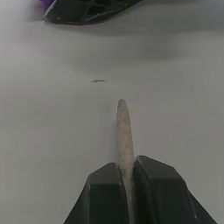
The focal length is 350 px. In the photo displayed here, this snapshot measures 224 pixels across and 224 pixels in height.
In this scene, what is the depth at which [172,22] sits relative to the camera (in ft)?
0.576

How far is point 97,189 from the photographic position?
0.074 m

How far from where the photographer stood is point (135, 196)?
0.284 feet

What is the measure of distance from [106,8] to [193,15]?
45 millimetres

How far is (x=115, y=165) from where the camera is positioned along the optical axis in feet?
0.289

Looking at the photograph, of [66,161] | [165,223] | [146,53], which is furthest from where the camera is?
[146,53]

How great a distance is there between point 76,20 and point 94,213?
4.97 inches

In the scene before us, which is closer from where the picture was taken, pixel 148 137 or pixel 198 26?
pixel 148 137

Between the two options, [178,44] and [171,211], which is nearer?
[171,211]

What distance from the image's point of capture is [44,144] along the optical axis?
0.419 ft

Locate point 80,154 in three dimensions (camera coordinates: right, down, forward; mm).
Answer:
(-11, 15, 123)

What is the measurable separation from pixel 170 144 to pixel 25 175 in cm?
5.3

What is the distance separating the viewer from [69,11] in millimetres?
171

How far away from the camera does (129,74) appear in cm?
15.2

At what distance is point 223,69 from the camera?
154 mm

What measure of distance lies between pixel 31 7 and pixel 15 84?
0.197 feet

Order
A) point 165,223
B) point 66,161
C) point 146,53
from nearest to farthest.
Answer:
point 165,223
point 66,161
point 146,53

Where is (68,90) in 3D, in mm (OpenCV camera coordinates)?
(-18, -9, 147)

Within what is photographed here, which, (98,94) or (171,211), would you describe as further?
(98,94)

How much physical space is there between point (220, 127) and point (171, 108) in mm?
20

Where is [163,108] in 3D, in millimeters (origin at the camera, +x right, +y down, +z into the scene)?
(20, -1, 138)

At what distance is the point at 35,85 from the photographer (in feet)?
0.495
